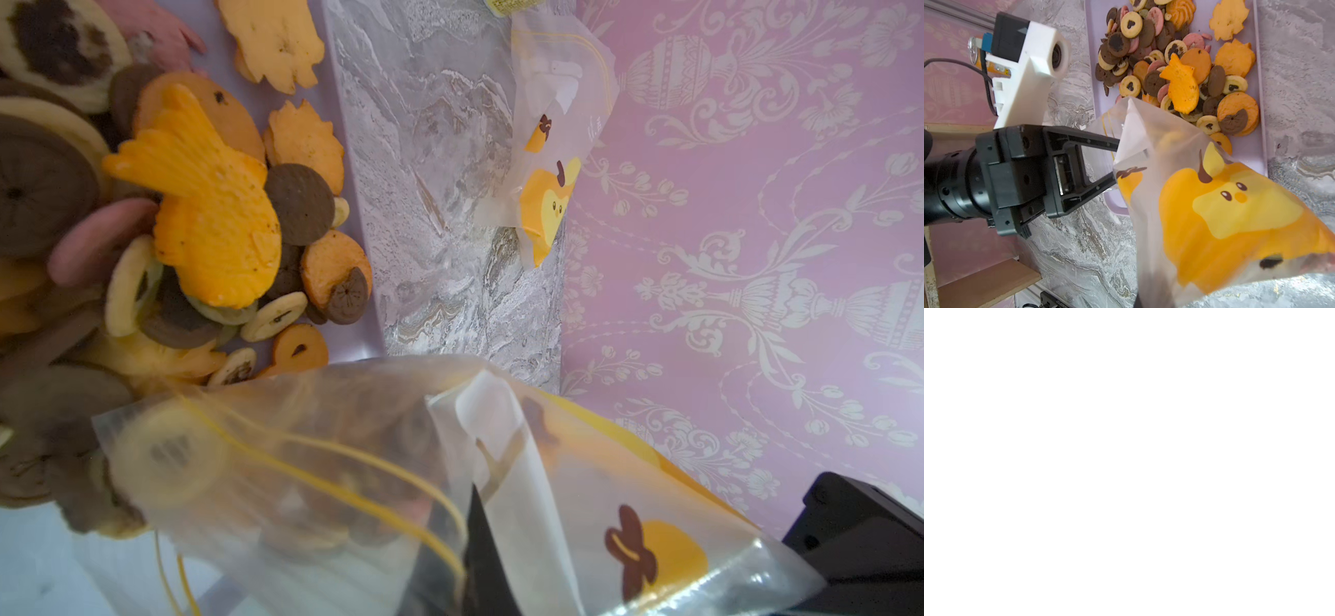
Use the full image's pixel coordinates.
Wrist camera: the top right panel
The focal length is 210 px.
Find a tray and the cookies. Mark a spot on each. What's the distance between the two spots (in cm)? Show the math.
Tray: at (1249, 150), depth: about 24.3 cm
Cookies: at (1174, 63), depth: about 23.7 cm
Difference across the image: about 12.5 cm
Depth difference = 24.3 - 23.7 = 0.6 cm
Straight-line distance = sqrt(difference across the image^2 + depth difference^2) = sqrt(12.5^2 + 0.6^2) = 12.5 cm
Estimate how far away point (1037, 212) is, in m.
0.16
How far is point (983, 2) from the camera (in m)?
0.58
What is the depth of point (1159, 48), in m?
0.28
